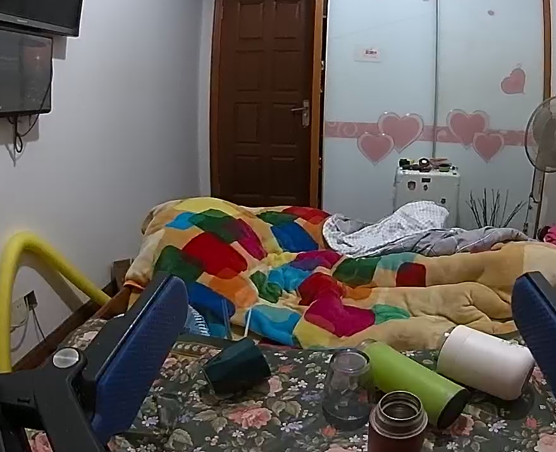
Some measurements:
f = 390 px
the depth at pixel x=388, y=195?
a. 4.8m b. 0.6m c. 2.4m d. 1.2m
c.
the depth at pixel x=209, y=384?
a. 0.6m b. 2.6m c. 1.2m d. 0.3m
a.
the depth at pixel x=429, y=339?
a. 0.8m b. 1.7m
a.
